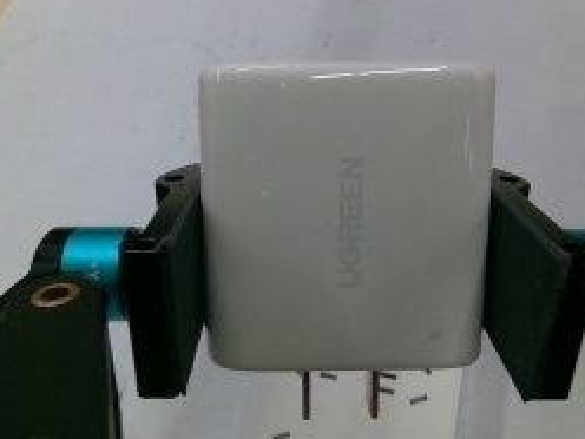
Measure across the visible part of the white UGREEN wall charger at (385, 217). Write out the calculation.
True size: about 4.8 cm
Endpoints: (204, 217), (487, 217)
Size in pixels = 487 - 204 = 283 px
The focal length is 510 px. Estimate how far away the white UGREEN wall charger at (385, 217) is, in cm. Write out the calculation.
Distance = focal length * true size / size in pixels = 510 * 4.8 / 283 = 8.7 cm
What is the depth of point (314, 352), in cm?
9.2
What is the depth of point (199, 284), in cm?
9.0
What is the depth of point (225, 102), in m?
0.081
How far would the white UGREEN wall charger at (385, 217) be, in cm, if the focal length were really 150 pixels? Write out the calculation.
Distance = focal length * true size / size in pixels = 150 * 4.8 / 283 = 2.5 cm
